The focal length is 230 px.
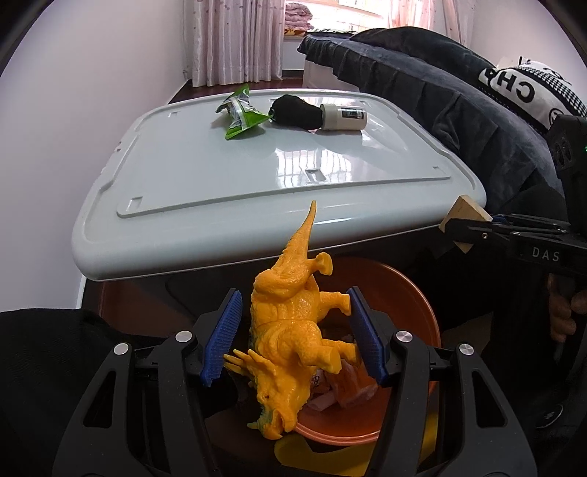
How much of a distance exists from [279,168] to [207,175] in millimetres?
89

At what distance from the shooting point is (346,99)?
46.6 centimetres

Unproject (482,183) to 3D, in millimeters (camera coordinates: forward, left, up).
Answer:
(307, -356, 105)

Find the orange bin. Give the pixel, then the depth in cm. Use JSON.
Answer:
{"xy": [421, 316], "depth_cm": 25.9}

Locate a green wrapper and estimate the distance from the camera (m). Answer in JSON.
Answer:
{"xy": [239, 117], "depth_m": 0.306}

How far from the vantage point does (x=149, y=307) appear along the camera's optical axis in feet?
1.679

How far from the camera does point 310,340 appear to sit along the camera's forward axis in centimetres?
7.6

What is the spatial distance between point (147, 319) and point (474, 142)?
87.8 cm

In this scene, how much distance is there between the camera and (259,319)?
94 mm

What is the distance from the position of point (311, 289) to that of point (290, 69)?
2250 millimetres

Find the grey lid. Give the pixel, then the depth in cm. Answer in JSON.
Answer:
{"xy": [256, 175], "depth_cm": 25.6}

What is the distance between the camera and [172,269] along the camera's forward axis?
0.610ft

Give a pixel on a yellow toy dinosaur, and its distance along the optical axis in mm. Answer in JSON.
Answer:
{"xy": [290, 319], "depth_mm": 91}

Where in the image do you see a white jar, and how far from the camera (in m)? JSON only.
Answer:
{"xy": [342, 117], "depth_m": 0.326}

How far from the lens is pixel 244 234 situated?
0.198 m

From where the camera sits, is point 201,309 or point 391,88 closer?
point 201,309

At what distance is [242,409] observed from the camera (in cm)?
37.4

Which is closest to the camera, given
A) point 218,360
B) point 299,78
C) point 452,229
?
point 218,360

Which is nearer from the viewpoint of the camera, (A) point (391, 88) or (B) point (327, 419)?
(B) point (327, 419)

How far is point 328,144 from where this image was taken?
317mm

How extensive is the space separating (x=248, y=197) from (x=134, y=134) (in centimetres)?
32.1

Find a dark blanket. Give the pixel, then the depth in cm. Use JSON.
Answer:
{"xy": [440, 91], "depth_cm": 33.7}

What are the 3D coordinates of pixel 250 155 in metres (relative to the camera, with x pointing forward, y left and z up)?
(0.284, 0.061, 0.113)
